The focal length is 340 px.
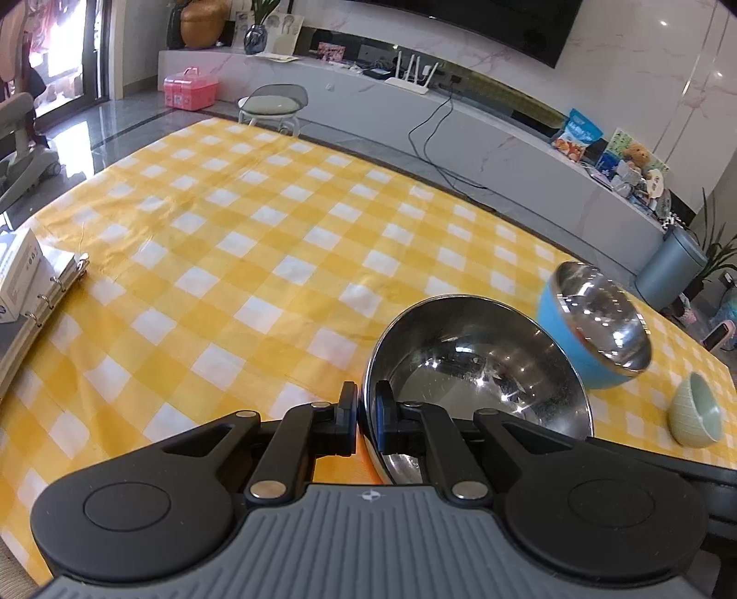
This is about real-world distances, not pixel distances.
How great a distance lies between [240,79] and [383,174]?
153.8 centimetres

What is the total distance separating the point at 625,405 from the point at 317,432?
33.4cm

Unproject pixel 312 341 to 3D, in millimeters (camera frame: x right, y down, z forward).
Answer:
(-39, 23, 238)

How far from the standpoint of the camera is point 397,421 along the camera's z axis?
0.10 m

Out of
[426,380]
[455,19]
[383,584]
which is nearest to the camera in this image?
[383,584]

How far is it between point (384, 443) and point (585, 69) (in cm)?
177.0

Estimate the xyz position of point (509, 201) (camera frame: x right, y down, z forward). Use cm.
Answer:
(63.3, -48.2, 141.8)

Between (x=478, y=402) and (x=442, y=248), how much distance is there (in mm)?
205

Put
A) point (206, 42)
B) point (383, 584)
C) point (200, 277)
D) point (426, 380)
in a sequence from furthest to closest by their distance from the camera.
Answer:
point (206, 42) → point (200, 277) → point (426, 380) → point (383, 584)

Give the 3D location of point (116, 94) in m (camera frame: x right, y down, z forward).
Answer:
(-1.535, -1.296, 1.349)

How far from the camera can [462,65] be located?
127.5 cm

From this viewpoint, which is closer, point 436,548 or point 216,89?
point 436,548

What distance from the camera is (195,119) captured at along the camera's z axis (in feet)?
4.33

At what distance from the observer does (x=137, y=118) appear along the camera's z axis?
1.26 m

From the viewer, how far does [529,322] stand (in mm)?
177

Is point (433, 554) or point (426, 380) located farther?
point (426, 380)

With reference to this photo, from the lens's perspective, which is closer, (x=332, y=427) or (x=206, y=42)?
(x=332, y=427)

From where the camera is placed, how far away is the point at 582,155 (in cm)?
130.1

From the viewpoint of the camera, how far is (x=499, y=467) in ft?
0.24

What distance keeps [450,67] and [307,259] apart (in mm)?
1541

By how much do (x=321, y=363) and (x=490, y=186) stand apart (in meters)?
1.45

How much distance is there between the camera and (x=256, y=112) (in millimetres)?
1057

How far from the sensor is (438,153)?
140.0cm
